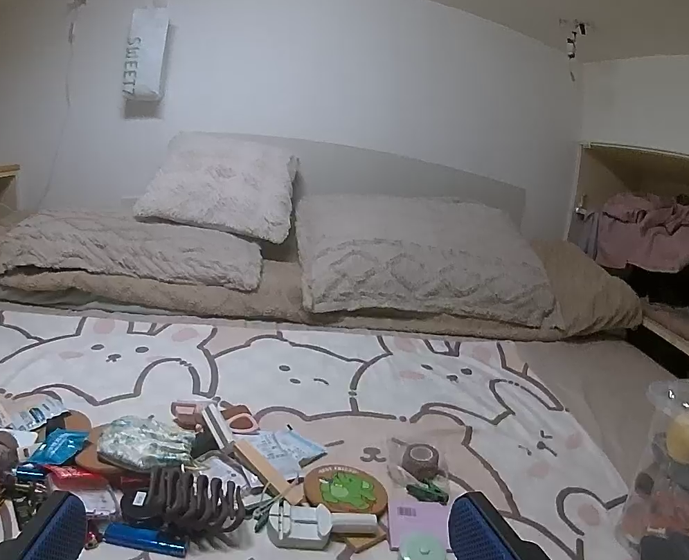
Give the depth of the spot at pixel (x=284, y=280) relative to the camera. 0.971 meters
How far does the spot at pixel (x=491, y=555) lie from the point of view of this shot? 0.080 meters
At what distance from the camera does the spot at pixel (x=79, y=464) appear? 0.359 meters
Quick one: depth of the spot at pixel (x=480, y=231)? 1.149 meters
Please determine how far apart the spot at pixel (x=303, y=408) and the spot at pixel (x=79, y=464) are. 0.324 meters
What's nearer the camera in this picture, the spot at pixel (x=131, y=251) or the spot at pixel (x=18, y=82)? the spot at pixel (x=131, y=251)
